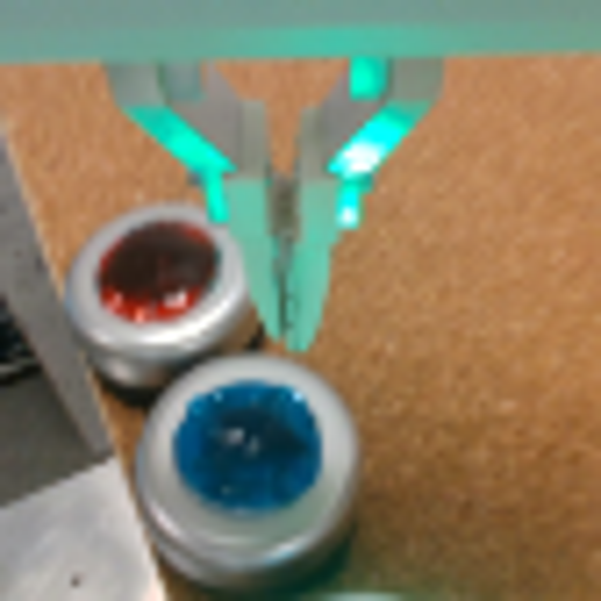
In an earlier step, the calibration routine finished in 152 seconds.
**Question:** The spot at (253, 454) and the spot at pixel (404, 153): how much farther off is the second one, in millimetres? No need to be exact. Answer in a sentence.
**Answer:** The spot at pixel (404, 153) sits deeper in the scene than the spot at (253, 454), by 132 mm.

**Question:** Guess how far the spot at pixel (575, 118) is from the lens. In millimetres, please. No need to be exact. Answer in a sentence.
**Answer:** Along the camera's viewing axis, the spot at pixel (575, 118) is 352 mm out.

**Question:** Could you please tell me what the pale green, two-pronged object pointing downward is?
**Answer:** It is a robotic gripper with its two fingers closed together.

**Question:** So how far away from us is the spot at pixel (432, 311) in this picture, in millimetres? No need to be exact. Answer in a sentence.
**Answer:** The range from the camera to the spot at pixel (432, 311) is 294 mm.

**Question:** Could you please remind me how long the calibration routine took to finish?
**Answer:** 152 seconds

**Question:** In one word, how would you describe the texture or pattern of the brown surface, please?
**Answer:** Speckled

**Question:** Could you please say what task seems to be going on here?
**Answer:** The robot seems to be reaching toward the round silver objects with coloured tops, perhaps to touch or pick one up.

